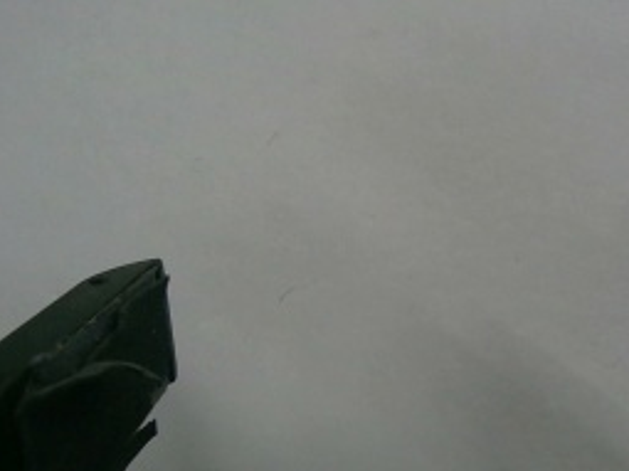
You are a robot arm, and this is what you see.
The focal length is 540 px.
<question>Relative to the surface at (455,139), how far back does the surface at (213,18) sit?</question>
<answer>3.5 centimetres.</answer>
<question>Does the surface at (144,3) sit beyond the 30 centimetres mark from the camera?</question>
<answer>No.</answer>
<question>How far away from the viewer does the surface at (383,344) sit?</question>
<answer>14.2 centimetres.</answer>
